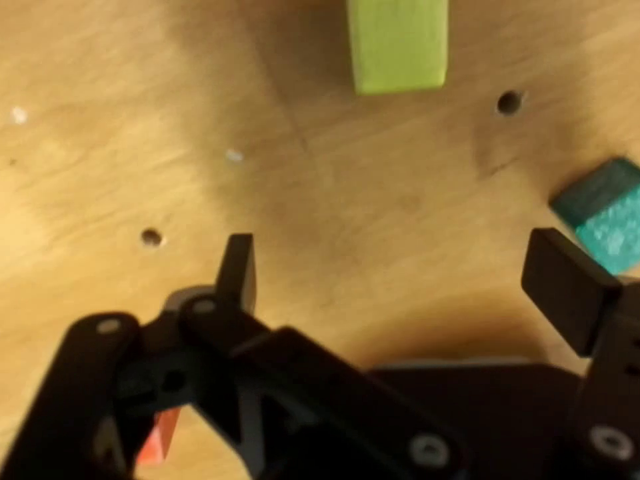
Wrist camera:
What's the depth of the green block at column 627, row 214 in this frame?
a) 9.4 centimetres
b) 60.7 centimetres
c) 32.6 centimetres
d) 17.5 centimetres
d)
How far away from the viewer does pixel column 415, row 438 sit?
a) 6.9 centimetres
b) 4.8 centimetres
a)
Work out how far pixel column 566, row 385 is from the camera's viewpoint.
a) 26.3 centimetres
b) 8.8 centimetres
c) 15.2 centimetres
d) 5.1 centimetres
b)
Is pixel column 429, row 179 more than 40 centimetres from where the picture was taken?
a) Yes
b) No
b)
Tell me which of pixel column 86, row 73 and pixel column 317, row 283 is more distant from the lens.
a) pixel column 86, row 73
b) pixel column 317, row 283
b)
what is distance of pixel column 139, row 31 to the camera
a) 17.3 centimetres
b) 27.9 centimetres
a)
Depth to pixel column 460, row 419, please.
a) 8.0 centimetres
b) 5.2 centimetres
a)
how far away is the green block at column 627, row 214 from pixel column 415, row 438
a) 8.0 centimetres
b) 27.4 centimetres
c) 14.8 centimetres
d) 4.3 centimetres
c)
